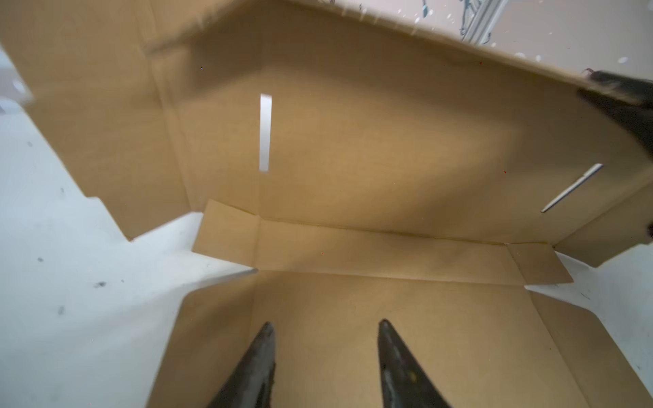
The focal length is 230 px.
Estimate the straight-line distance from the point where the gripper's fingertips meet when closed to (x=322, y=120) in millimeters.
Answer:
104

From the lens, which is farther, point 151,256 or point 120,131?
point 151,256

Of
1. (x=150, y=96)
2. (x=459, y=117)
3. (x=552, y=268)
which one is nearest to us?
(x=150, y=96)

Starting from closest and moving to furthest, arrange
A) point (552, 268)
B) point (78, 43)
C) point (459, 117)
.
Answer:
point (78, 43) < point (459, 117) < point (552, 268)

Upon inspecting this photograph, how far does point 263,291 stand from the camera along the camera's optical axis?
190mm

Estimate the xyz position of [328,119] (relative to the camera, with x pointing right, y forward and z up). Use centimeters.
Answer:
(0.2, 13.7, 4.5)

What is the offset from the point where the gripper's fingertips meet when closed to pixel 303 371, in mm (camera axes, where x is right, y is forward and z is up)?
(-16, 69, -65)

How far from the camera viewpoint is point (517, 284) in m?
0.237

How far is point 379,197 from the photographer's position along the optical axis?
0.646 ft

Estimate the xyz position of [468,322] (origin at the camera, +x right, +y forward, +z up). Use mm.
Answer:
(127, 204, -102)

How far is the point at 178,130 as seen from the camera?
0.460 feet

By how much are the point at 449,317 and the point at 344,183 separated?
0.148 meters

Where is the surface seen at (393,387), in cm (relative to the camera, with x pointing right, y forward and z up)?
(2.3, 7.6, -5.8)

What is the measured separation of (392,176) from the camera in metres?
0.178

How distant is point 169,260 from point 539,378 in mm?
318

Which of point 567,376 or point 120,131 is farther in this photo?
point 567,376

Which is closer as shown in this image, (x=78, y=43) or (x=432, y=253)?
(x=78, y=43)

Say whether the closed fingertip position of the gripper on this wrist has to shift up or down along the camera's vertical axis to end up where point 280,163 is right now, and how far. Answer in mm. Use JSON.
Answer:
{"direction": "up", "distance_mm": 75}

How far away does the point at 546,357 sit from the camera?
0.646ft

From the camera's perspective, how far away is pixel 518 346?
0.198m

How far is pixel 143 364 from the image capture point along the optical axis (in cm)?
15.4

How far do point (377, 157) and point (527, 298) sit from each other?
21.6 centimetres

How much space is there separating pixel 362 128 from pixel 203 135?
0.327ft

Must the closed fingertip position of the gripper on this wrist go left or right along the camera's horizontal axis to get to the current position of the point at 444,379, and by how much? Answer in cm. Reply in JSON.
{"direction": "right", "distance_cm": 9.1}

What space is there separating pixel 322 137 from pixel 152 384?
0.186 meters

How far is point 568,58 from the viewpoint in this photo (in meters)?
0.510

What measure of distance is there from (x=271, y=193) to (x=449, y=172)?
144 millimetres
